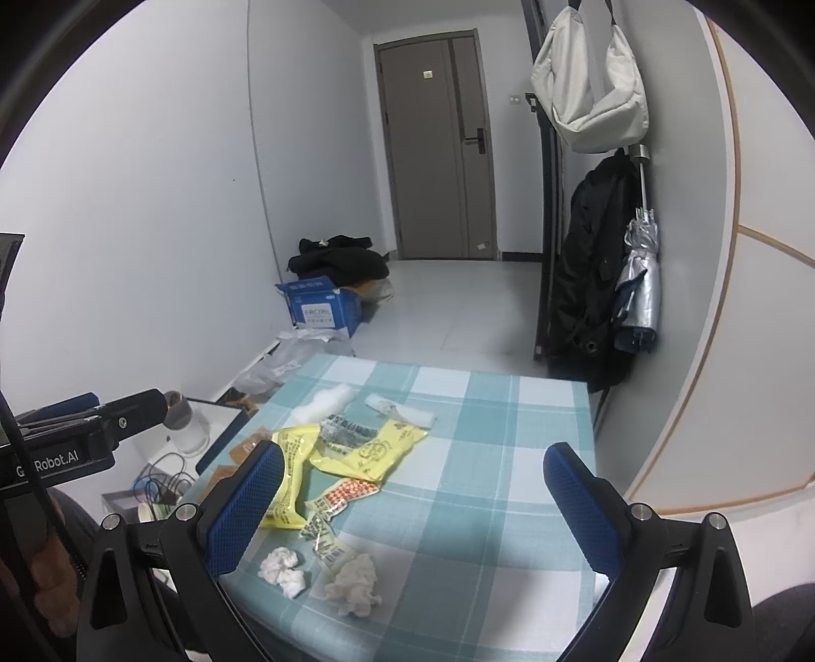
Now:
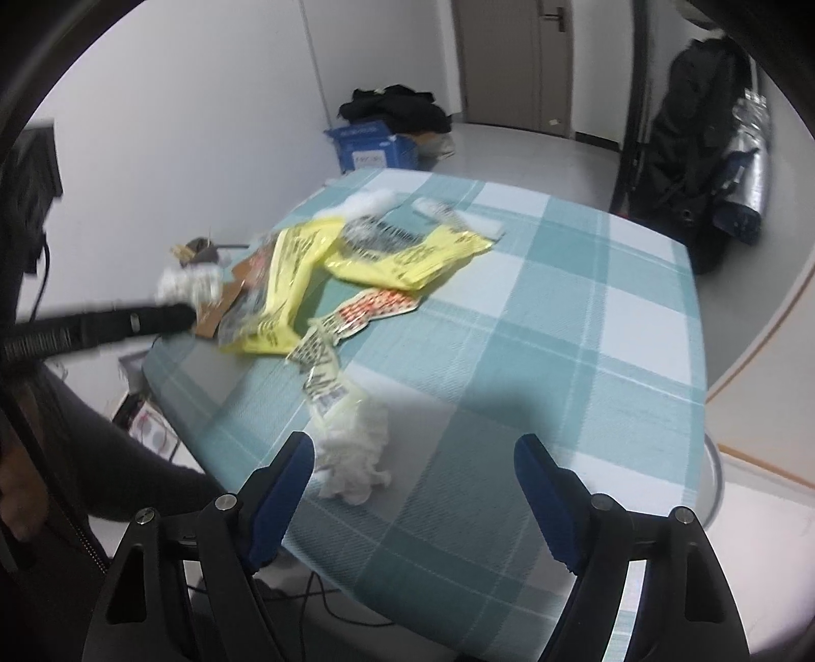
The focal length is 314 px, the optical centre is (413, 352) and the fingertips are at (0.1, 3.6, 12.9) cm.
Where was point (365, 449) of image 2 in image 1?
[363, 585]
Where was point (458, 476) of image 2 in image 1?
[424, 592]
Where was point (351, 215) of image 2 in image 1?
[321, 416]
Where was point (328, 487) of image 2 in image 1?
[344, 609]
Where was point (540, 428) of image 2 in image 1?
[471, 557]
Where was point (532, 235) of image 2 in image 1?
[457, 415]
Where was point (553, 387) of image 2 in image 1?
[478, 530]
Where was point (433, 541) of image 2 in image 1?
[416, 630]
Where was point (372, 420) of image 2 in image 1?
[364, 567]
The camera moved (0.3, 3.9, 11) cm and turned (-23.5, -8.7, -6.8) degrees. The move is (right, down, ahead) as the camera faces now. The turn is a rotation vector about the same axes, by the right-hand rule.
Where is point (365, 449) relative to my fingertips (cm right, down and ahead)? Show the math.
Same point in image 1: (363, 585)
Lens distortion: too large to triangulate
Depth by eye ~ 14.5 cm
Right of the camera ~ -2.3 cm
Down from the camera ~ 4.7 cm
From the fingertips = (right, down, depth) - fingertips = (-2.3, 4.7, 14.5) - (0.1, 3.6, 12.9) = (-2.4, 1.1, 1.6) cm
Between the fingers? maybe
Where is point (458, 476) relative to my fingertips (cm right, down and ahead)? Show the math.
Same point in image 1: (424, 592)
Lens distortion: too large to triangulate
Depth by eye ~ 14.9 cm
Right of the camera ~ 2.3 cm
Down from the camera ~ 6.3 cm
From the fingertips = (right, down, depth) - fingertips = (2.3, 6.3, 14.9) - (0.1, 3.6, 12.9) = (2.2, 2.7, 2.0) cm
Between the fingers? no
